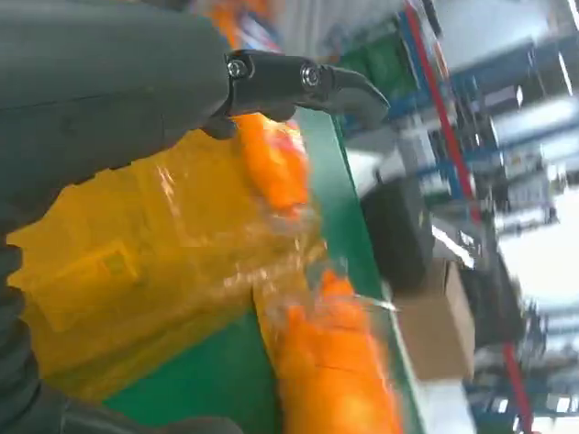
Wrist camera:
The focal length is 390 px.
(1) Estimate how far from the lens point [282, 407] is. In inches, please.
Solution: 16.4 inches.
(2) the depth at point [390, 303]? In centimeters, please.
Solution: 85.9 centimeters.
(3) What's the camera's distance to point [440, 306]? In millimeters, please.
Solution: 837 millimeters.
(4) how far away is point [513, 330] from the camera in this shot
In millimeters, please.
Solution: 1759 millimeters.
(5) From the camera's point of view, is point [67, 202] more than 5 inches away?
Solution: Yes.
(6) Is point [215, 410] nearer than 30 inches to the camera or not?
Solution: Yes.
